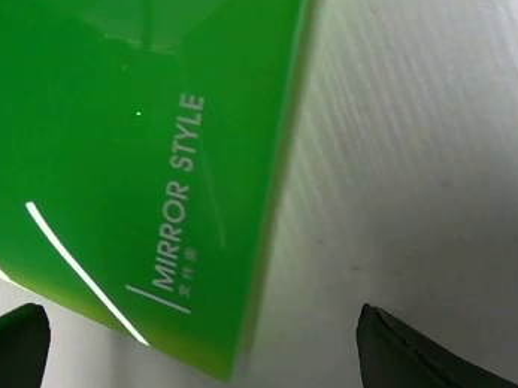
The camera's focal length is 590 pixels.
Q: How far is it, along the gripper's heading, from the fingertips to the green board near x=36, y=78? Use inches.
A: Close to 3.0 in.
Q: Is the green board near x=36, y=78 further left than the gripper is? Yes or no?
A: Yes.
